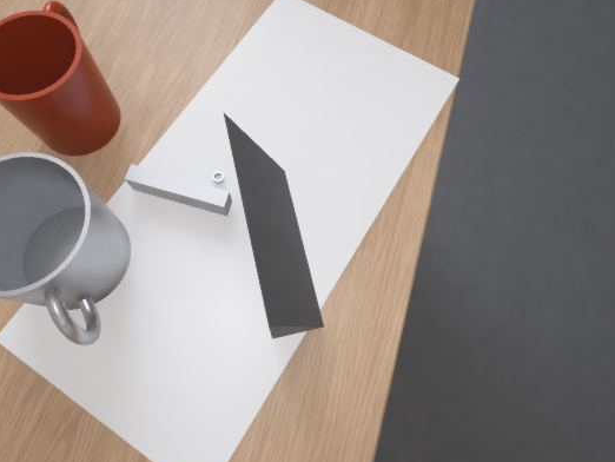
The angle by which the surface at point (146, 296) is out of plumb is 90°.
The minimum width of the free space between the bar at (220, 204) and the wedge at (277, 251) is 0.3 inches.
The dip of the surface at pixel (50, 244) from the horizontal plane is 0°.
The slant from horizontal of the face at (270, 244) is 69°.
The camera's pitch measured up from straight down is 17°.
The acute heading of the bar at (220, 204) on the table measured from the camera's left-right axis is 15°.
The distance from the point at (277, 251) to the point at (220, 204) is 3.2 inches.
